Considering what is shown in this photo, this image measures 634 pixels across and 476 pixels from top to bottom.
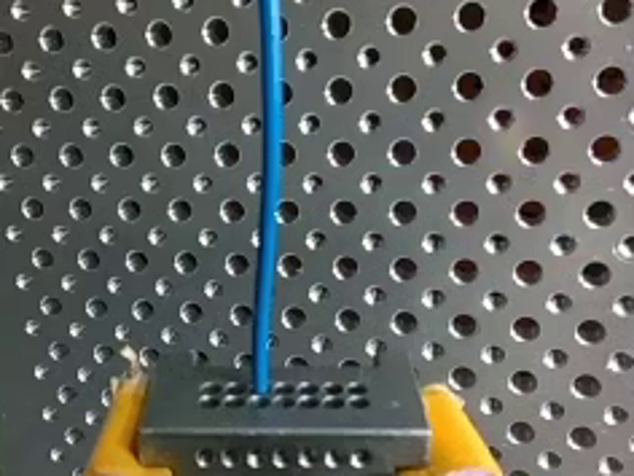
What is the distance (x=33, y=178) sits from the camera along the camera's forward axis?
0.982 feet

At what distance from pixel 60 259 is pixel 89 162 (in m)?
0.042

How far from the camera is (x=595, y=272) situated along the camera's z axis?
0.884ft

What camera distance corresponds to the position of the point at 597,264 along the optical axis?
0.880 ft

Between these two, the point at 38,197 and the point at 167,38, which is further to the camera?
the point at 38,197

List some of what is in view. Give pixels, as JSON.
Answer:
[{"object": "blue cable", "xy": [272, 151]}, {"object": "grey connector", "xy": [286, 450]}]

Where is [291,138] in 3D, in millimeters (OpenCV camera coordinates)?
(-9, -33, 273)

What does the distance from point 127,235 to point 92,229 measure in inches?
0.57

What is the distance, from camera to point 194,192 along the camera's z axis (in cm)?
28.7

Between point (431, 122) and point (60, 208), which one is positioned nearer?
point (431, 122)

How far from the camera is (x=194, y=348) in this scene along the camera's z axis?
308mm

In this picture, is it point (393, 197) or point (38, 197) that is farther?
point (38, 197)

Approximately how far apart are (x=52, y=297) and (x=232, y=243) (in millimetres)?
81

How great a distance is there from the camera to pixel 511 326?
0.277 m

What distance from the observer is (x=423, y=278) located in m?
0.279

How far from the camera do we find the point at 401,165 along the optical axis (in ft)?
0.881

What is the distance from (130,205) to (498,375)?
0.146 metres

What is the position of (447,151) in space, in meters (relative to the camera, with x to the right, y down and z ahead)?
(0.041, -0.027, 0.264)
